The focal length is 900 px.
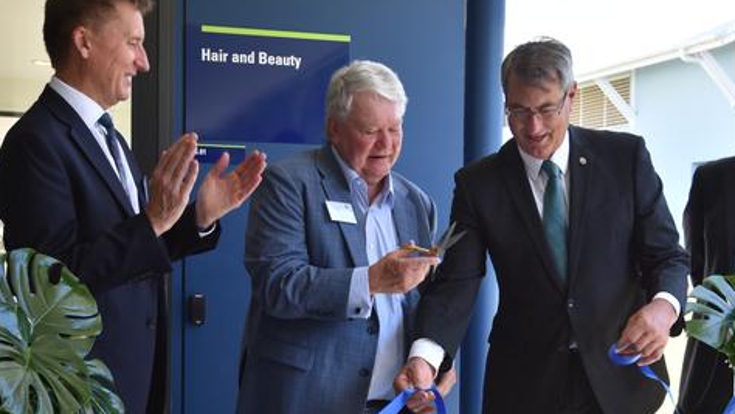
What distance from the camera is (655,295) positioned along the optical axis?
7.24ft

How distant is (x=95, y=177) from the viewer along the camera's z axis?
6.89 ft

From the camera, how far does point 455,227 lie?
238 centimetres

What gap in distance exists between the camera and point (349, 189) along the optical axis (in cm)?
234

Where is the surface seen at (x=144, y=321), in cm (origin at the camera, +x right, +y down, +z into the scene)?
(-54, 28, 218)

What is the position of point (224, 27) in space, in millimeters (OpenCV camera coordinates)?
(-536, -673, 3409)

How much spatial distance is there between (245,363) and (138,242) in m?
0.58

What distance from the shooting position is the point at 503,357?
236 cm

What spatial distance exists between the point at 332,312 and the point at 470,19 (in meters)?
1.99

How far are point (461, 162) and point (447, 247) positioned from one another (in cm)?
157

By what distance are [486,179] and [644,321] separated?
1.83 ft

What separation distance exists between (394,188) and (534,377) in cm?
62

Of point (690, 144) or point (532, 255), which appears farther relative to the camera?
point (690, 144)

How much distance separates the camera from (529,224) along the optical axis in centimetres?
228

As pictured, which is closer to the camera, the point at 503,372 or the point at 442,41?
the point at 503,372

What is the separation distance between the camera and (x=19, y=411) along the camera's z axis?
163cm

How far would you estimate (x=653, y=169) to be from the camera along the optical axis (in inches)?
91.8

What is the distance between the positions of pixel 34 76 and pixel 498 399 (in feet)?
8.18

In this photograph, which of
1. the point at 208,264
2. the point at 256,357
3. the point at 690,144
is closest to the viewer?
the point at 256,357

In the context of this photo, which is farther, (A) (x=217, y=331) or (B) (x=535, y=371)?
(A) (x=217, y=331)

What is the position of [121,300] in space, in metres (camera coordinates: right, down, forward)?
(-0.57, 0.22, 2.10)

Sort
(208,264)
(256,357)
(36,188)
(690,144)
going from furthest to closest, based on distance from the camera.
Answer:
(690,144) → (208,264) → (256,357) → (36,188)

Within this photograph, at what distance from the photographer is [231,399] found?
3.44 meters
